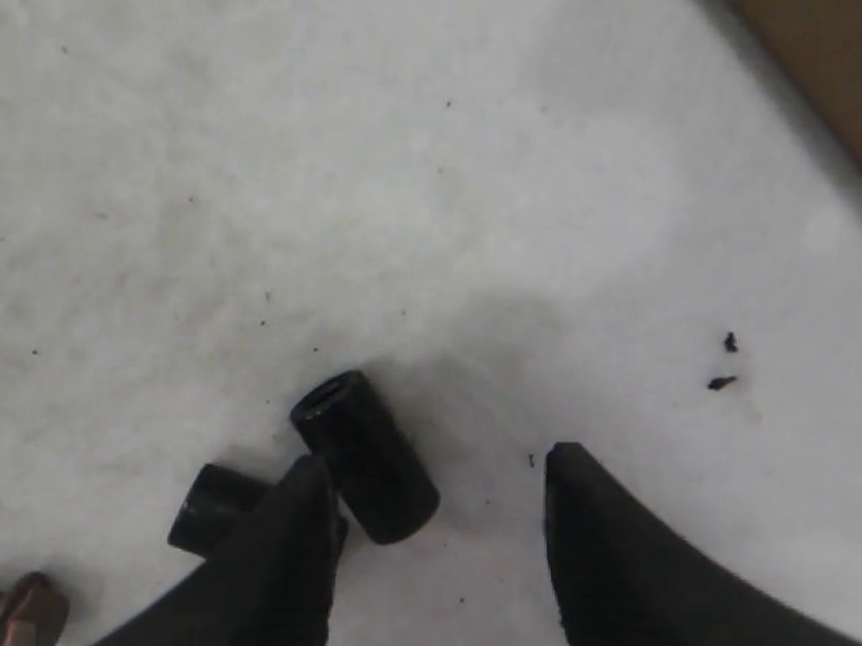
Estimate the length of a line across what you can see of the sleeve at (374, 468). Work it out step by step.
Real size ≈ 3.7 cm
Edge pixels: (319, 385), (416, 530)
Size in the image = sqrt((416 - 319)^2 + (530 - 385)^2) = 174 px
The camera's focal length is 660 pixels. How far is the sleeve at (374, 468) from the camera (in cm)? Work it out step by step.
Depth = focal length * real size / size in the image = 660 * 3.7 / 174 = 14.0 cm
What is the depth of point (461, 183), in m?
0.138
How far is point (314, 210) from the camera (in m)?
0.137
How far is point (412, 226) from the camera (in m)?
0.139
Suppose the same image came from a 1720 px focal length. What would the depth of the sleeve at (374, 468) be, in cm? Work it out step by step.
Depth = focal length * real size / size in the image = 1720 * 3.7 / 174 = 36.6 cm
